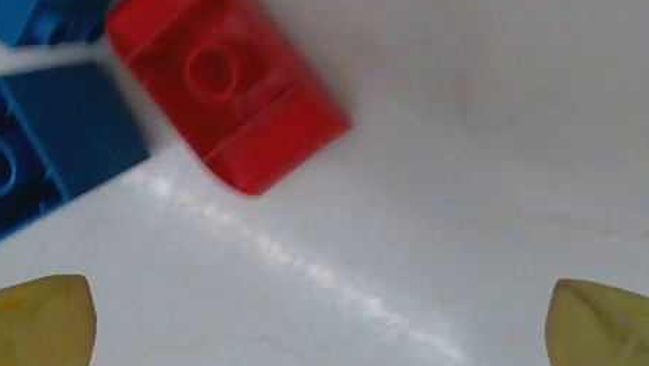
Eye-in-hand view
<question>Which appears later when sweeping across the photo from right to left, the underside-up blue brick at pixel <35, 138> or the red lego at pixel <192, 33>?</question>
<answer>The underside-up blue brick</answer>
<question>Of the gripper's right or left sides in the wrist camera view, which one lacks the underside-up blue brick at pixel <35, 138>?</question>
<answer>Right</answer>
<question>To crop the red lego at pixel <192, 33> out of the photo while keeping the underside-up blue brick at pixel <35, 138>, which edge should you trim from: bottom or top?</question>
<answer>Top</answer>
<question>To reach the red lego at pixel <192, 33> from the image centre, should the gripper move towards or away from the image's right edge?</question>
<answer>Away from</answer>
